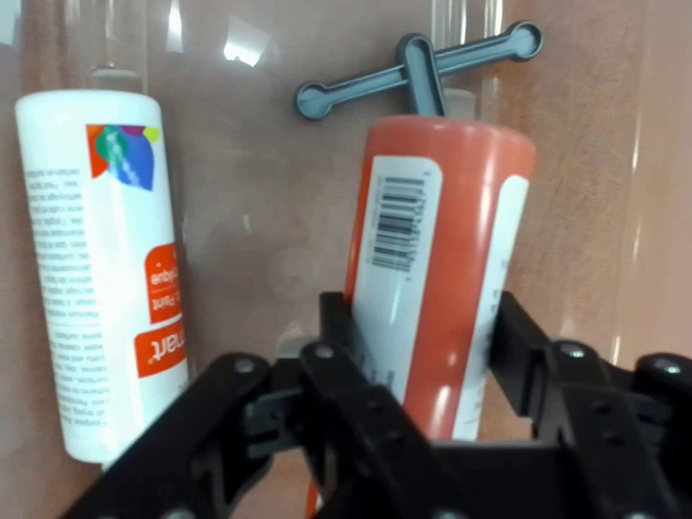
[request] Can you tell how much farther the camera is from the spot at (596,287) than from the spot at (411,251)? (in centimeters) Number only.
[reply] 14.8
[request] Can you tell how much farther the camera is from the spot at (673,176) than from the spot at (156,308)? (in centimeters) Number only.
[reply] 8.3
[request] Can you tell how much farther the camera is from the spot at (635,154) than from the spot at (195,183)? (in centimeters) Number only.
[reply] 4.9
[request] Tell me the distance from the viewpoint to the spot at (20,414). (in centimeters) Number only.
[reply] 22.4
